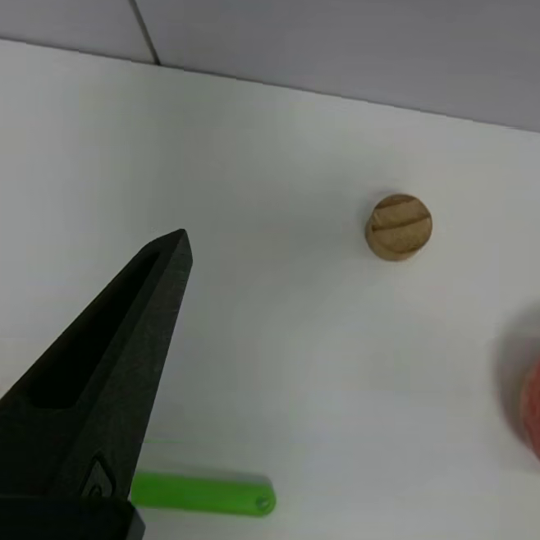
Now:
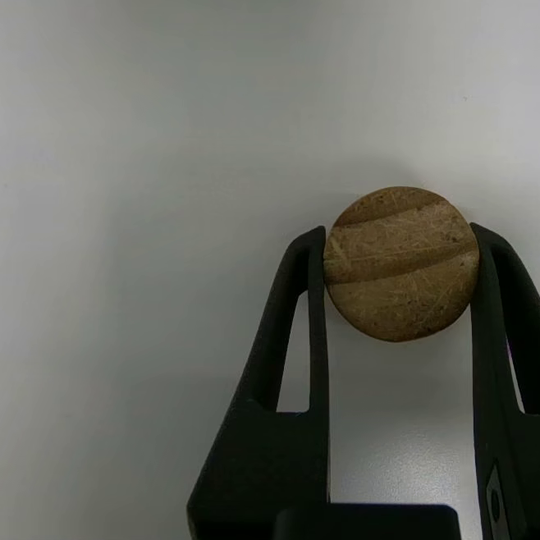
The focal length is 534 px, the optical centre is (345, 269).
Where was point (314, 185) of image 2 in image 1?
[326, 197]
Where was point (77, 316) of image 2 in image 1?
[209, 248]
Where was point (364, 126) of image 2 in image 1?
[350, 173]
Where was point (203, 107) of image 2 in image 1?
[278, 159]
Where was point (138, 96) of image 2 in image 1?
[249, 152]
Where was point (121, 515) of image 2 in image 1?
[220, 349]
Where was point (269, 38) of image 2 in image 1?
[310, 133]
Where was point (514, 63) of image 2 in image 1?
[417, 152]
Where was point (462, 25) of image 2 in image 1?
[395, 135]
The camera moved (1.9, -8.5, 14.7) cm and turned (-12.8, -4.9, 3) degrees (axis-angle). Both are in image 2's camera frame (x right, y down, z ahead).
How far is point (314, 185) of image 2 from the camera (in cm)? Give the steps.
In image 1: (326, 197)
Lens distortion: small
With the camera's turn undone = (326, 197) rotated by (12.8, 4.9, -3) degrees = (365, 69)
Shift in y = 69 − 185 = -116 px
Pixels from centre = 69 − 269 = -200 px
Depth = (focal length × move down − pixels from centre × move ahead) ÷ shift = (534 × (-8.5) − (-200) × 14.7) ÷ (-116) = (-4539 − (-2940)) ÷ (-116) = -1599 ÷ (-116) = 13.8 cm
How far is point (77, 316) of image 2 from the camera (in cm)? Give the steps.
In image 1: (209, 248)
Lens distortion: small
With the camera's turn undone = (209, 248) rotated by (12.8, 4.9, -3) degrees = (249, 133)
Shift in y = 133 − 316 = -183 px
Pixels from centre = 133 − 269 = -136 px
Depth = (focal length × move down − pixels from centre × move ahead) ÷ shift = (534 × (-8.5) − (-136) × 14.7) ÷ (-183) = (-4539 − (-1999.2)) ÷ (-183) = -2539.8 ÷ (-183) = 13.9 cm
